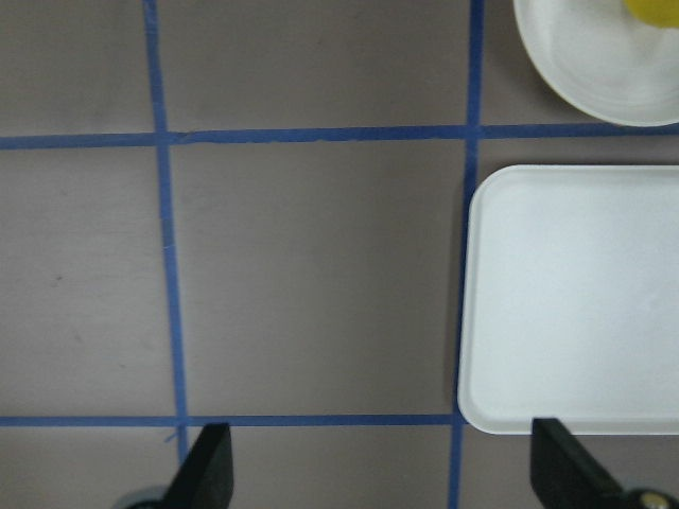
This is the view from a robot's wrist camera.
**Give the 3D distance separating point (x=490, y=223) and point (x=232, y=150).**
20.9 centimetres

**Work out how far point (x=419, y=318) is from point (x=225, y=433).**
28.4 centimetres

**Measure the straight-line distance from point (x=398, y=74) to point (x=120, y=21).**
20.9 centimetres

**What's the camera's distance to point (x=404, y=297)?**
40.4 centimetres

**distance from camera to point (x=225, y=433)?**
14.1 centimetres

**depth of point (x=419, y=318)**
40.8 centimetres

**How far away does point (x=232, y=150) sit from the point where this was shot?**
38.2 centimetres

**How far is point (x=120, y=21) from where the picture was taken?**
36.3 centimetres

